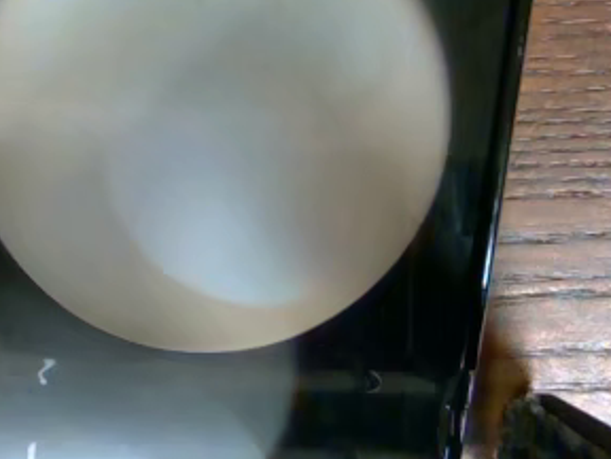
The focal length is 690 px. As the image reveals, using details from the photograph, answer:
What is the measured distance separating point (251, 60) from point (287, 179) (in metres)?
0.01

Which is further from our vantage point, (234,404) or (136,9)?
(234,404)

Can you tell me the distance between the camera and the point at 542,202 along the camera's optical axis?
96 millimetres

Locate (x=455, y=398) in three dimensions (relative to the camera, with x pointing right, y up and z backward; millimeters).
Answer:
(20, -23, -103)

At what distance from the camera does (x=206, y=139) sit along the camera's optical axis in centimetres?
8.3

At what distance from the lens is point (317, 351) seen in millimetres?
97

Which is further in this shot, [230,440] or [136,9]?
[230,440]

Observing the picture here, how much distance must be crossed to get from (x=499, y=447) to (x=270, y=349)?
3.7cm

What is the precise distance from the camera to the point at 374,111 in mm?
87

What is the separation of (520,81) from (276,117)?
0.03m

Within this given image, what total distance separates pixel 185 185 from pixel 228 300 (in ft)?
0.06

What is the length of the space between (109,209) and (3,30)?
0.083 ft

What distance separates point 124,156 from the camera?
0.08 meters

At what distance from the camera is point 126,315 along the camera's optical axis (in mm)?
90

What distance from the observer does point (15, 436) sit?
0.10 metres

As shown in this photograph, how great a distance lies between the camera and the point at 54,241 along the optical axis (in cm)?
8.5

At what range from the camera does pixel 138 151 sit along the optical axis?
8.2 cm

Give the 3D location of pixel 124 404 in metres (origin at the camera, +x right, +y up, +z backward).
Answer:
(-0.026, -0.025, -0.096)

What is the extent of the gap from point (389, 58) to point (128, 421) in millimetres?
60

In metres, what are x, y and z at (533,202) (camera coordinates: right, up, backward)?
(0.029, 0.004, -0.096)
